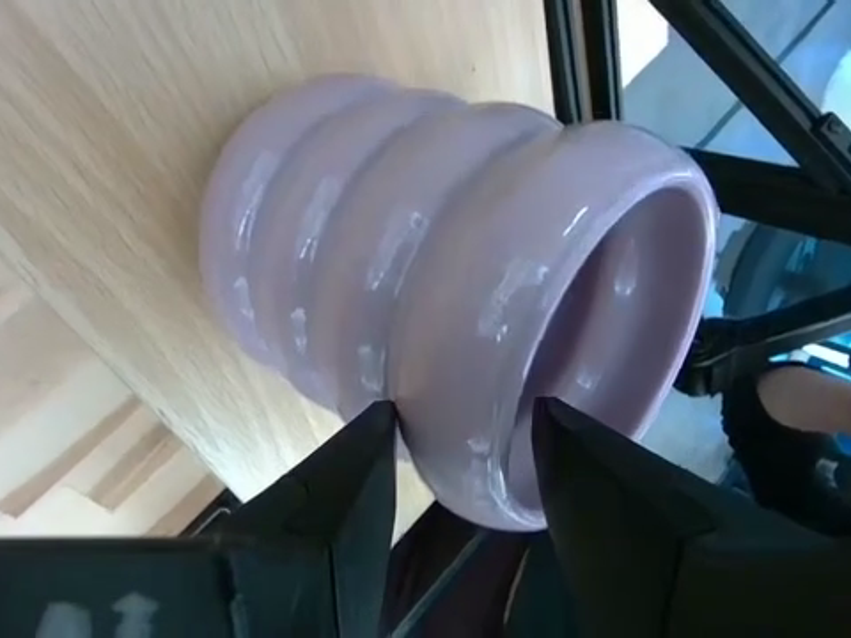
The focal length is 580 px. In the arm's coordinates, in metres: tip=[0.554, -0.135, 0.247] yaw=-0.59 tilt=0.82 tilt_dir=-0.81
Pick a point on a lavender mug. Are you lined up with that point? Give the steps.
Lavender mug: at (458, 247)
Going straight down, the gripper lands at: (463, 425)
Error right in the image ≈ 0.002 m
Error up in the image ≈ 0.034 m
Image right, in the arm's axes = (cos(yaw), sin(yaw)) = (cos(-0.59), sin(-0.59)) = (0.831, -0.556)
Image up, in the arm's axes = (-sin(yaw), cos(yaw)) = (0.556, 0.831)
Move = error right × image right + error up × image up = 0.002 × (0.831, -0.556) + 0.034 × (0.556, 0.831) = (0.021, 0.027) m
Goal = tip + move = (0.554, -0.135) + (0.021, 0.027) = (0.575, -0.108) m
Distance to move = √(0.021² + 0.027²) = 0.034 m
Lined up (within 0.02 m)? 0.034 ≥ 0.02, so no
